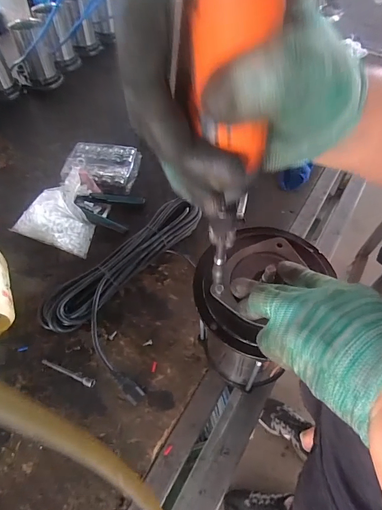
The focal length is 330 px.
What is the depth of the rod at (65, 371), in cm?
53.6
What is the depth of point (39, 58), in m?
0.967
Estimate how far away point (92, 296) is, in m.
0.568
